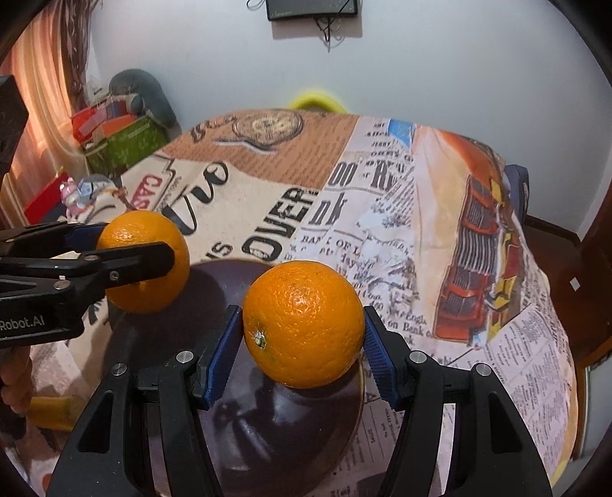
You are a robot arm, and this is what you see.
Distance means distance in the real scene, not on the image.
dist the spot at column 310, row 237 to the spot at column 98, row 254?

A string stretched from the spot at column 310, row 237 to the spot at column 98, row 254 would measure 19.2 centimeters.

Estimate, in the real 3D scene, the distance from the dark plate at column 268, row 428 to the spot at column 288, row 423.

As the crow flies, the dark plate at column 268, row 428 to the spot at column 288, row 423 is 1.4 centimeters.

Tell me: the spot at column 352, row 260 or the dark plate at column 268, row 428, which is nearer the camera?

In this photo, of the spot at column 352, row 260 and the dark plate at column 268, row 428, the one closer to the camera is the dark plate at column 268, row 428.

